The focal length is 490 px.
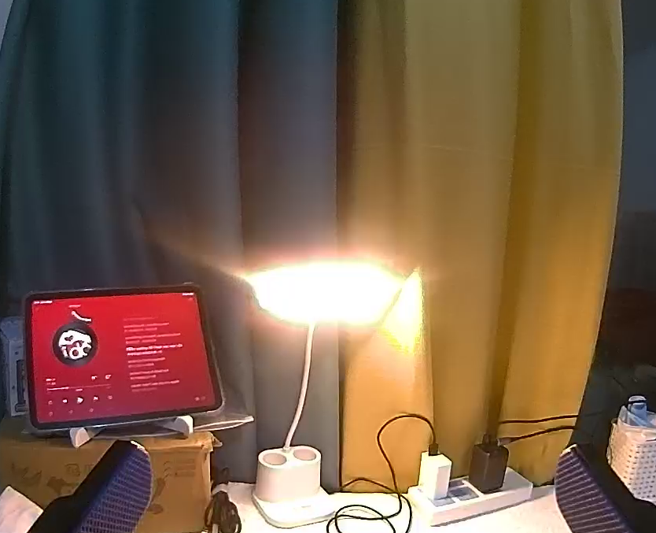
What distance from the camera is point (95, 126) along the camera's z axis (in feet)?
1.89

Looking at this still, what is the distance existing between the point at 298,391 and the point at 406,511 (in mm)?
230

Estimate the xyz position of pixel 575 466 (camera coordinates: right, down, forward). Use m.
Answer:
(0.055, 0.043, 0.090)

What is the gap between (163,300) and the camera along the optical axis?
588 millimetres

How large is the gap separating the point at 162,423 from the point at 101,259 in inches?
9.56

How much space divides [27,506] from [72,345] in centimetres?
19.9

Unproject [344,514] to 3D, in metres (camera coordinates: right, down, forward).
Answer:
(0.019, 0.335, 0.592)

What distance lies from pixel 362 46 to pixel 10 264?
1.800ft

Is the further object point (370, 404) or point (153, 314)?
point (370, 404)

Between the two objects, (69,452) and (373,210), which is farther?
(373,210)

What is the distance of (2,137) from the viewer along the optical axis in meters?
0.47

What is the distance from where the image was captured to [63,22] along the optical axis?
1.715 feet

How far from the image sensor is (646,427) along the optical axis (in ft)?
1.83

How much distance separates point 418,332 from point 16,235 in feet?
1.83

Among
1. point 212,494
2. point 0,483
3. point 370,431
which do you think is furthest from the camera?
point 370,431

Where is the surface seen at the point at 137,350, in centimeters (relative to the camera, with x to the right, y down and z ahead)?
(-23.0, 9.7, 54.1)

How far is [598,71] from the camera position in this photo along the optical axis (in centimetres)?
51.7

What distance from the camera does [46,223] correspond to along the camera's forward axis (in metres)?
0.59

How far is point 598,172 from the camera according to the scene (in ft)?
1.79

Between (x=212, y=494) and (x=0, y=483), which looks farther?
(x=212, y=494)

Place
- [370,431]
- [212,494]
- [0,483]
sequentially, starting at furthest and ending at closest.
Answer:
[370,431]
[212,494]
[0,483]

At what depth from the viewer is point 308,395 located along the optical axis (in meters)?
0.62

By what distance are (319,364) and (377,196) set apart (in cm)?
22.5
